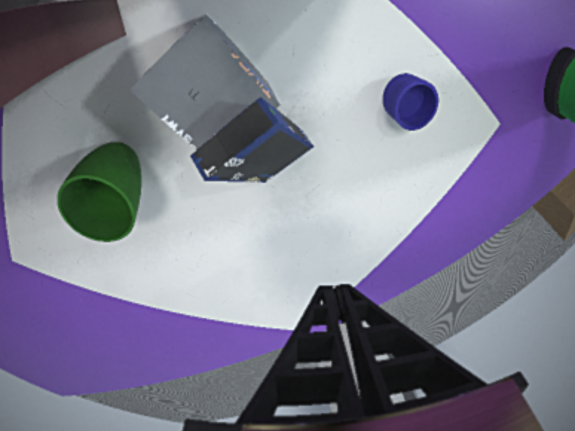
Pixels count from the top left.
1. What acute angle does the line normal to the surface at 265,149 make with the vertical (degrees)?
45
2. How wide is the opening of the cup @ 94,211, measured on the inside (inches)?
1.9
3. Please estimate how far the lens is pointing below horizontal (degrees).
46
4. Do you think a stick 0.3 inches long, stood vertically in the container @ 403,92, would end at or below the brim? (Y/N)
Y.
